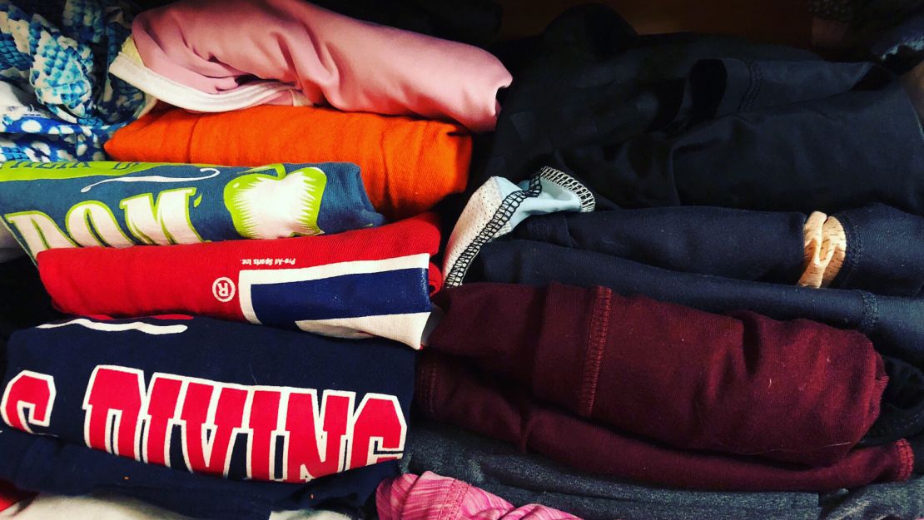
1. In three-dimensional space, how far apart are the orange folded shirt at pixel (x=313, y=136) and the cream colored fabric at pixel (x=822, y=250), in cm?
30
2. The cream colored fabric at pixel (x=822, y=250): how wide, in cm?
2
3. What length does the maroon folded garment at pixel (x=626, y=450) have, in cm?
25
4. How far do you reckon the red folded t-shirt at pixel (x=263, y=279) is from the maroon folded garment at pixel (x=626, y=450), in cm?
22
